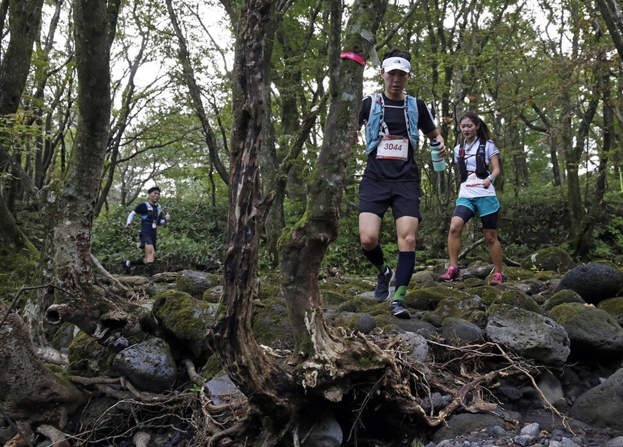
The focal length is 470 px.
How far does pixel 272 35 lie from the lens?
9719mm

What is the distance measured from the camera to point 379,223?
4789mm

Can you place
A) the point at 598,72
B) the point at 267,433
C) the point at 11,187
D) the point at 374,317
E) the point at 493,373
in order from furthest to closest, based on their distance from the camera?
the point at 11,187 → the point at 598,72 → the point at 374,317 → the point at 493,373 → the point at 267,433

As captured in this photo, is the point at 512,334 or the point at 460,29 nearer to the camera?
the point at 512,334

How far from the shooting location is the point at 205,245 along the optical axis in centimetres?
1387

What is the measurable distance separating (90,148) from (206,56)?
9.54 m

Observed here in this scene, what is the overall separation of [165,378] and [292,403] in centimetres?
197

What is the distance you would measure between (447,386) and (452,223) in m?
2.73

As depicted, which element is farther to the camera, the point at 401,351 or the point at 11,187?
the point at 11,187

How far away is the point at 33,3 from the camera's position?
8.91m

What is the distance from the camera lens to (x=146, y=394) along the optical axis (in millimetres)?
4551

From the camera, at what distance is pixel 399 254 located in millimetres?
4625

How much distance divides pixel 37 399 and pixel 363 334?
301cm

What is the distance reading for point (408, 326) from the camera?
14.8 ft

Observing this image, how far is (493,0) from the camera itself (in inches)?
531

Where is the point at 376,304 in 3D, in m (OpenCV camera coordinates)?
(0.77, 0.95, 5.51)

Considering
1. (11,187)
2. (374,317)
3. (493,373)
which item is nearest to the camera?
(493,373)

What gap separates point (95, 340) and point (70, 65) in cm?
1034

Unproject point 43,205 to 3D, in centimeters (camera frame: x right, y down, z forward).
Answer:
(-276, -18, 479)

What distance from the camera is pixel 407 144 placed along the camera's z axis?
4.65 meters

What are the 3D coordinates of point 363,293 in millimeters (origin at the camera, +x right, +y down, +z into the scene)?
(770, 1038, 6941)

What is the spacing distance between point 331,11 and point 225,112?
904 centimetres
